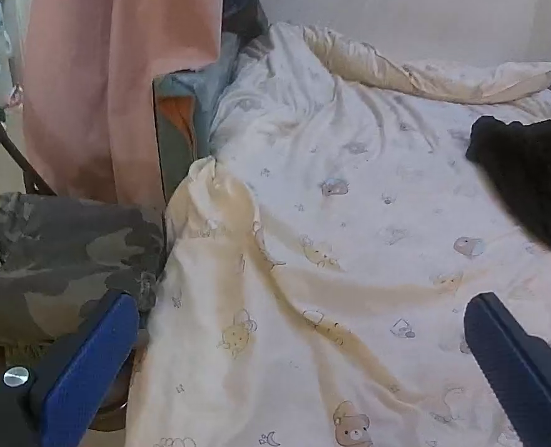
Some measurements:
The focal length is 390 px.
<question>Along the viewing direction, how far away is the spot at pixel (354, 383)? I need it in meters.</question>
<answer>0.395 m.</answer>
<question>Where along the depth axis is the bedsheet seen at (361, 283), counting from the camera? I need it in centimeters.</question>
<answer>50.7 cm.</answer>
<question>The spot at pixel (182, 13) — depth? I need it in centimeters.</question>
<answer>62.9 cm.</answer>
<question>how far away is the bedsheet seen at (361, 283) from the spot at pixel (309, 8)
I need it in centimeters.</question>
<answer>149.1 cm.</answer>
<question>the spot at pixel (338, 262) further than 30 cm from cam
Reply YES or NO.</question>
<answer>YES.</answer>
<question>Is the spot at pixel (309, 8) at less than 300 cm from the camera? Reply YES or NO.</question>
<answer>YES.</answer>
